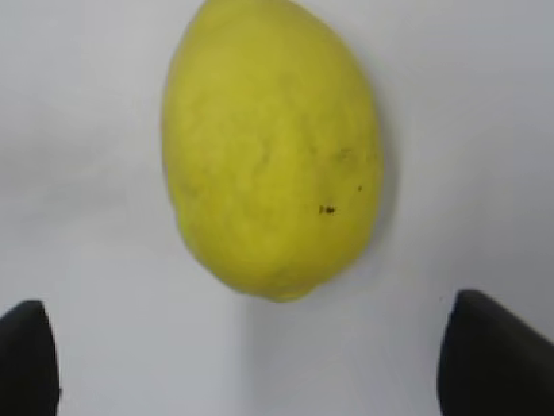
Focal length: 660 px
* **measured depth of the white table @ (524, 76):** 8.3 in.
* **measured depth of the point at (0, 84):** 8.7 in.
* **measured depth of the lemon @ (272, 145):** 6.2 in.
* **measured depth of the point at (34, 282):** 9.0 in.
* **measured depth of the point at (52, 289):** 9.0 in.
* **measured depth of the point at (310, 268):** 6.6 in.
